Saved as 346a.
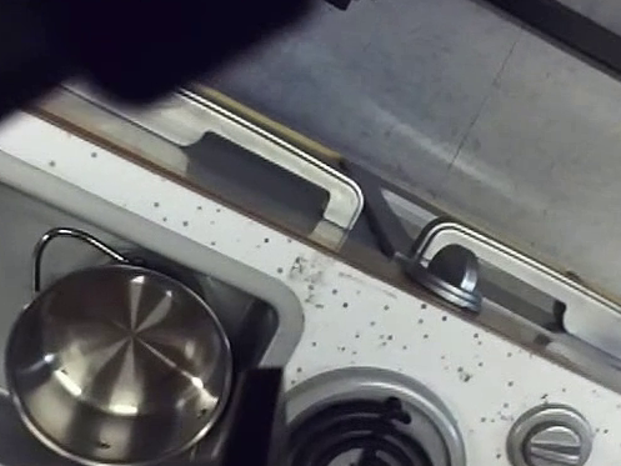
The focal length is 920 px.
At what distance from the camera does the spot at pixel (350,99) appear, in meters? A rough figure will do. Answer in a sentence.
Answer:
Measured from the camera, the spot at pixel (350,99) is 1.21 meters away.
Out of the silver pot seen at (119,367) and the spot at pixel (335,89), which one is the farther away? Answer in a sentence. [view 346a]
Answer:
Between the silver pot seen at (119,367) and the spot at pixel (335,89), the more distant from the lens is the spot at pixel (335,89).
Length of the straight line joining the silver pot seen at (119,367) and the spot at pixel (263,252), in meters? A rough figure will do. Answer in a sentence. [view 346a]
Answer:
Measured point to point, the silver pot seen at (119,367) and the spot at pixel (263,252) are 0.11 meters apart.
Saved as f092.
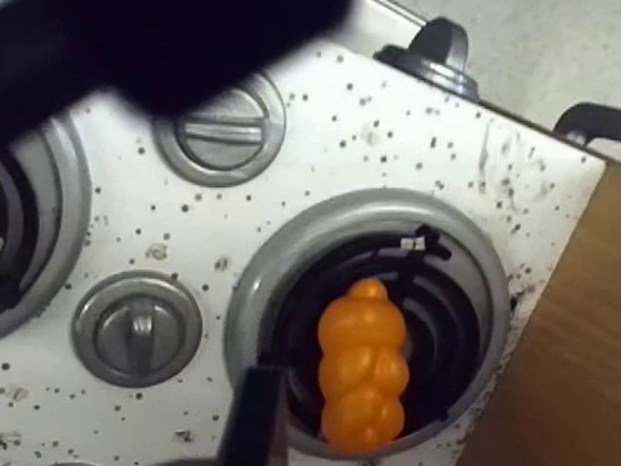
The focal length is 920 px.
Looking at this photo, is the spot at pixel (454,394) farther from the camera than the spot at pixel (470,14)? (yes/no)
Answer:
no
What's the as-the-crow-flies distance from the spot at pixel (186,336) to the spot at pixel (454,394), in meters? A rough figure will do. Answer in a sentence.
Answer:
The distance from the spot at pixel (186,336) to the spot at pixel (454,394) is 0.13 meters.
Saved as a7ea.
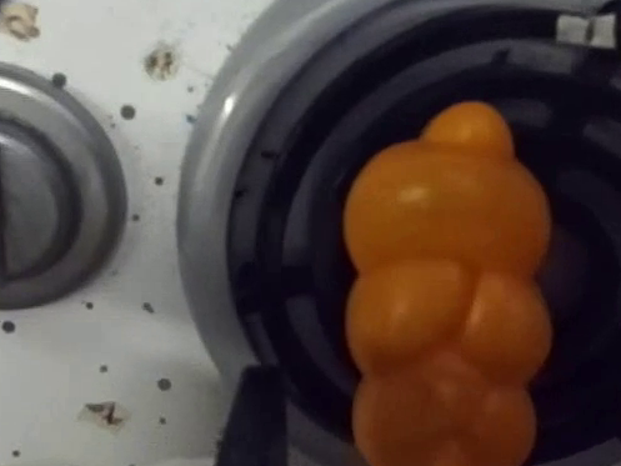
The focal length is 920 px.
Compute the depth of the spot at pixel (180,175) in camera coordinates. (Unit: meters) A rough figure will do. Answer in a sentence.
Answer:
In camera coordinates, the spot at pixel (180,175) has a depth of 0.20 meters.
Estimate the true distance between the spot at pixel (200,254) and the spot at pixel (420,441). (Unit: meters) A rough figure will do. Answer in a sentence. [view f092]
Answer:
Measured point to point, the spot at pixel (200,254) and the spot at pixel (420,441) are 0.14 meters apart.
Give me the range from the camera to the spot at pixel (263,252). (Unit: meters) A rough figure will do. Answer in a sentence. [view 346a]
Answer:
Looking through the camera, the spot at pixel (263,252) is about 0.54 meters away.
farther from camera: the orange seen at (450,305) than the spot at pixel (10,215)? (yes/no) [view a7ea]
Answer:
no
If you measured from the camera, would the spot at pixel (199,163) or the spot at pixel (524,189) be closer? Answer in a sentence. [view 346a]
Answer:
For the spot at pixel (199,163) versus the spot at pixel (524,189), closer to the camera is the spot at pixel (199,163).
